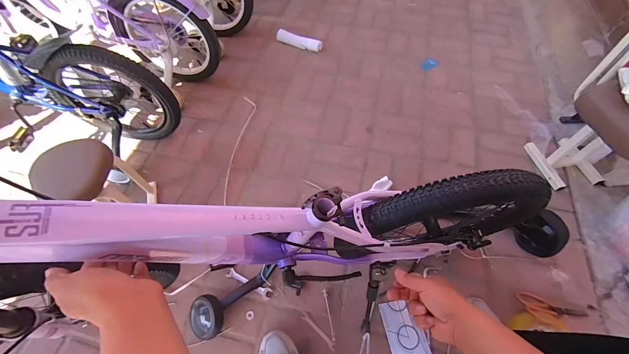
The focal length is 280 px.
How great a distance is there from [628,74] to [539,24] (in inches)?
36.42

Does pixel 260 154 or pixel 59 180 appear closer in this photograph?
pixel 59 180

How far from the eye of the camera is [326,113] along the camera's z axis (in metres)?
1.141

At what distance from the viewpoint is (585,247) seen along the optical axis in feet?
2.805

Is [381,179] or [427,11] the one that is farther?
[427,11]

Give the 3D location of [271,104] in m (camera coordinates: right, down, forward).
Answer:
(-0.178, -0.297, 1.159)

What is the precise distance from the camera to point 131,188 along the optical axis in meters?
0.971

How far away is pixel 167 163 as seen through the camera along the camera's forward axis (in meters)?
1.013

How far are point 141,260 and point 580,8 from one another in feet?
7.375

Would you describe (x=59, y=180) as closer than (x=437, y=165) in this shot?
Yes

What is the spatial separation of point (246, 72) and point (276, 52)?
0.642 ft

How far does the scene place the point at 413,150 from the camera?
1.076 meters

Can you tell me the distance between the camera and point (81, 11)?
39.25 inches

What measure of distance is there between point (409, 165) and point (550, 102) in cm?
71.0

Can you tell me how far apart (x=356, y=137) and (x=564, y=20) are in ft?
4.347

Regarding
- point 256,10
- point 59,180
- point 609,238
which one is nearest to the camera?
point 59,180

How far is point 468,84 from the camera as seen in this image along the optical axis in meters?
1.215

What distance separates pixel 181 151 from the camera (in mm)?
1043

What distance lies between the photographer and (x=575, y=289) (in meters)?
0.800

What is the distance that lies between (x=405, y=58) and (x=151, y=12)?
106.5 cm

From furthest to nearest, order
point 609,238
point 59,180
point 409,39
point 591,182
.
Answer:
point 409,39, point 591,182, point 609,238, point 59,180

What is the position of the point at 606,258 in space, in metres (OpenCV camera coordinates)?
(0.855, 0.240, 0.824)

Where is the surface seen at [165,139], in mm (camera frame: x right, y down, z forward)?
(-570, -143, 1078)
